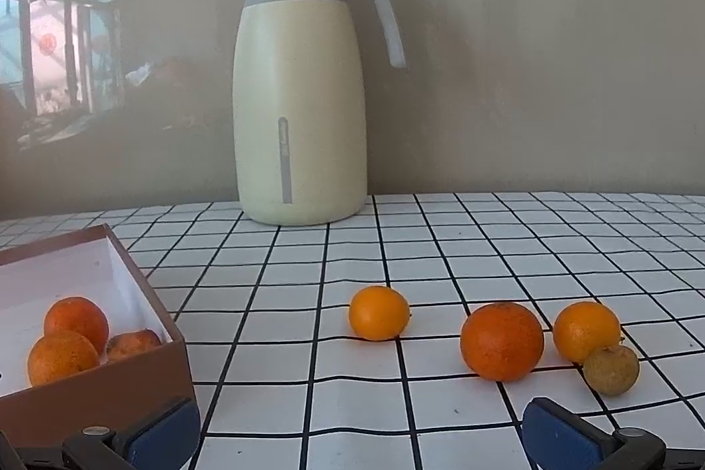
If the camera pans right, does the small orange at (501, 343) leave the frame earlier or later than whatever is at the centre right now?
1. earlier 2. later
2. later
If the hand sits mid-frame, which side of it, left or right, has less room to spare because of the small orange at (501, 343)?
1. left 2. right
2. right
